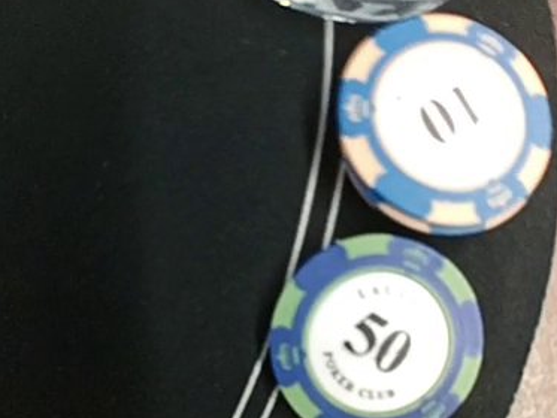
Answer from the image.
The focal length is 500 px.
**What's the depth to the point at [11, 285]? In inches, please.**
3.9

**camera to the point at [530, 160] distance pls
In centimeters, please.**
8.2

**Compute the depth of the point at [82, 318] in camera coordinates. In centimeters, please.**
9.8

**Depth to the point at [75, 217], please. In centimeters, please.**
10.1

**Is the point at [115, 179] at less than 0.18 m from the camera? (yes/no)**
yes

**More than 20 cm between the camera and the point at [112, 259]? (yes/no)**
no

